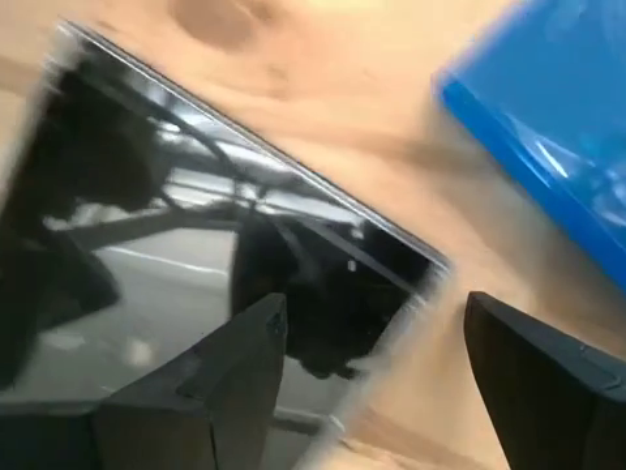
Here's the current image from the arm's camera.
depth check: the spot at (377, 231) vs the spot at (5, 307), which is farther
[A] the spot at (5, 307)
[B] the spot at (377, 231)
[A]
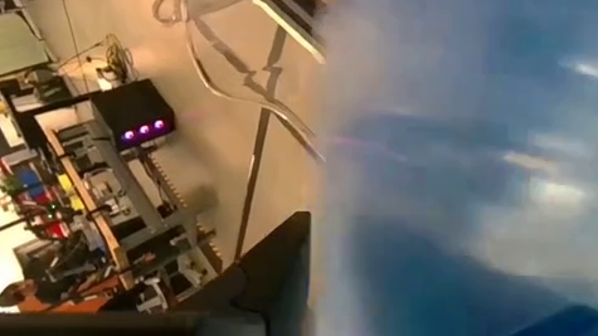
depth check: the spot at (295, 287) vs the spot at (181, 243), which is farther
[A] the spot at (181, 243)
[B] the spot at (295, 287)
[A]
